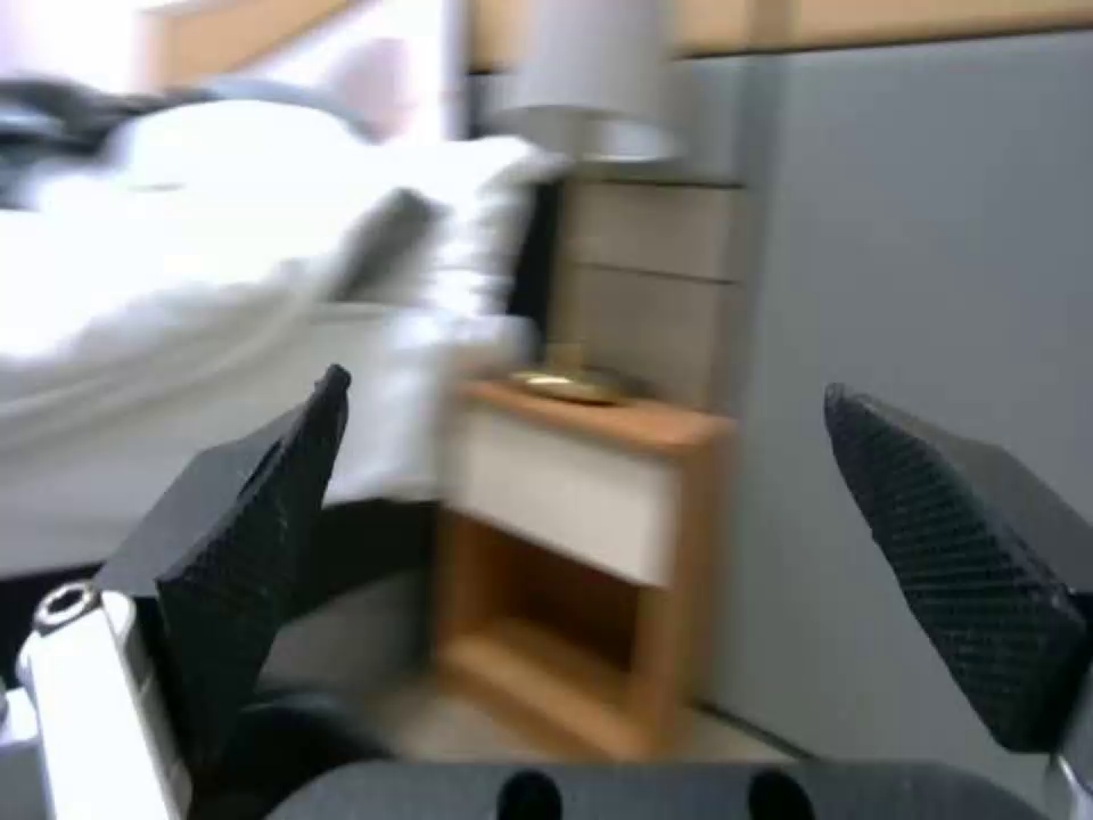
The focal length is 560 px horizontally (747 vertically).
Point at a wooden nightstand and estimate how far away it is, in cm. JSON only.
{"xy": [578, 533], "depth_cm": 82.1}
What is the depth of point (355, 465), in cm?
76.6
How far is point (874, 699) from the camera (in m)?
0.894
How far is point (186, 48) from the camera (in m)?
1.822
